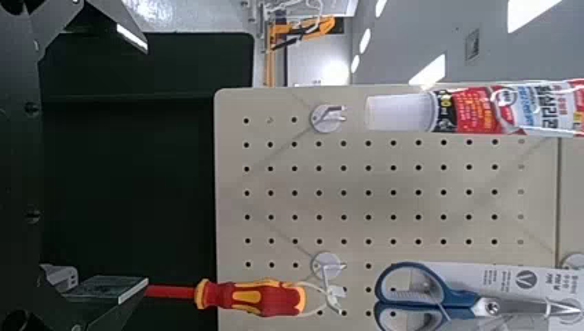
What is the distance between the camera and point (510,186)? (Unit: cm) 34.1 centimetres.
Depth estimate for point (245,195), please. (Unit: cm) 36.8 centimetres.
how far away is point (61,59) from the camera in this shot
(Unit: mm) 427 millimetres.
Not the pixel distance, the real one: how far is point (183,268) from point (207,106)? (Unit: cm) 21.4 centimetres.
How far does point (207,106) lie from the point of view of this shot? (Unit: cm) 39.0 centimetres.
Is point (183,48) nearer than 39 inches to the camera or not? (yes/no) Yes.
